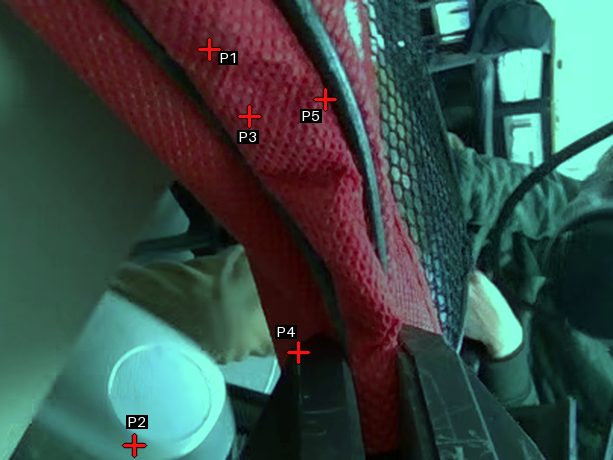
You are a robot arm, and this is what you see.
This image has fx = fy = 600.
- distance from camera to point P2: 32 cm.
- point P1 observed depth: 6 cm.
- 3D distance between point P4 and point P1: 4 cm.
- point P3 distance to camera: 7 cm.
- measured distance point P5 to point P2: 30 cm.
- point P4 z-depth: 8 cm.
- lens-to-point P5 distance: 7 cm.
